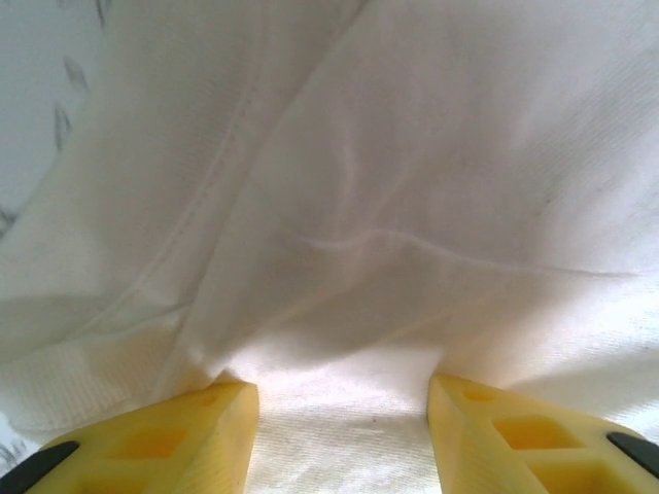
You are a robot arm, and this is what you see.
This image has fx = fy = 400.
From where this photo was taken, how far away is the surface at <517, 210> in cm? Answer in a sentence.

The surface at <517, 210> sits about 7.3 cm away.

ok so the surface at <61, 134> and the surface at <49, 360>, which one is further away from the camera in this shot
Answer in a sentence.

That would be the surface at <49, 360>.

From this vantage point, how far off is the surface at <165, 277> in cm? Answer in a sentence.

The depth is 7.4 cm.

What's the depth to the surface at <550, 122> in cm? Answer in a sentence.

I'd estimate 6.5 cm.

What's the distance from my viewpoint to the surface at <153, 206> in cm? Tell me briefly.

About 6.7 cm.

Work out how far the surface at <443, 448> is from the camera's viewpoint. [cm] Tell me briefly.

8.2 cm or so.

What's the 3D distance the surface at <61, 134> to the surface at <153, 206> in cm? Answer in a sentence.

They're about 1.7 cm apart.

